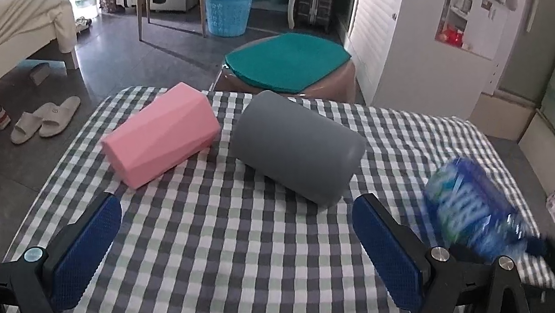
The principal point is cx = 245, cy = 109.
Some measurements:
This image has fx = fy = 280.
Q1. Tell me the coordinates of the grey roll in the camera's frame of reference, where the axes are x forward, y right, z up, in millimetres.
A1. [218, 42, -22]

